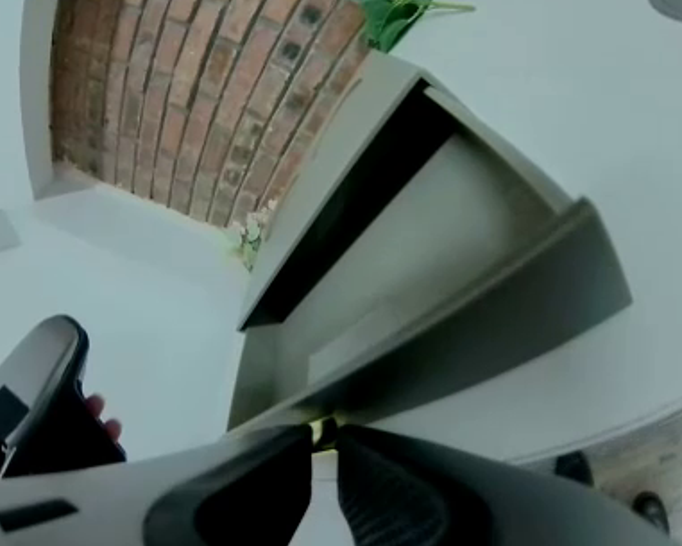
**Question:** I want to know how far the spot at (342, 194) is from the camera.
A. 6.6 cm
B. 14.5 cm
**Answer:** B. 14.5 cm

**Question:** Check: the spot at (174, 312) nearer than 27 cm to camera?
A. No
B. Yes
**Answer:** A. No

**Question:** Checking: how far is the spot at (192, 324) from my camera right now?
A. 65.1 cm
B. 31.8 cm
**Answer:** A. 65.1 cm

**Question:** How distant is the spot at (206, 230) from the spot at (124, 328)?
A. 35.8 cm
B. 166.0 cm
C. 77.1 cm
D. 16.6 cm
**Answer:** A. 35.8 cm

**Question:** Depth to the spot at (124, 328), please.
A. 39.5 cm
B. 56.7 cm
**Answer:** B. 56.7 cm

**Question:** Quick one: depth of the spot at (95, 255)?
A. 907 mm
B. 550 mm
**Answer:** B. 550 mm

